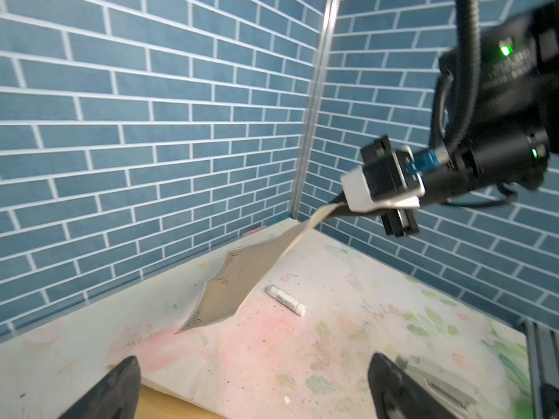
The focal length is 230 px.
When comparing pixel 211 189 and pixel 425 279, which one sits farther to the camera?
pixel 425 279

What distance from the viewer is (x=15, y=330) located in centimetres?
38.5

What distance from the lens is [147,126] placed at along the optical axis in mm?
473

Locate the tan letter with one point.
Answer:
[238, 279]

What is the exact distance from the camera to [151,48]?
0.44m

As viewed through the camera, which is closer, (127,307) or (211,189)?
(127,307)

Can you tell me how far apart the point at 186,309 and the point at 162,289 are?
8.4 cm

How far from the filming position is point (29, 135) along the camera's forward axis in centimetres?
33.8

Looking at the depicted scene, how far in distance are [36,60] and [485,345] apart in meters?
0.99

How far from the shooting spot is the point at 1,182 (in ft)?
1.07

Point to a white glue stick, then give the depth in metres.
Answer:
(286, 299), 0.543 metres

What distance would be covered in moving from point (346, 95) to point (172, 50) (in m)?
0.55

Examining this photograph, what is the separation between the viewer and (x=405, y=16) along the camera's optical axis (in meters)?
0.69

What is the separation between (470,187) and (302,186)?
2.413 feet

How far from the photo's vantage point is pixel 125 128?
1.449 ft

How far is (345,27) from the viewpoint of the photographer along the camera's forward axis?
2.560 feet

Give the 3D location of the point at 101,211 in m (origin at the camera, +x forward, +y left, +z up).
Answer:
(0.449, 0.372, -0.004)

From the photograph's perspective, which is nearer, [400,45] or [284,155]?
[400,45]

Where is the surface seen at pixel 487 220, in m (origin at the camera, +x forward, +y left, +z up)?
(0.671, -0.526, -0.031)
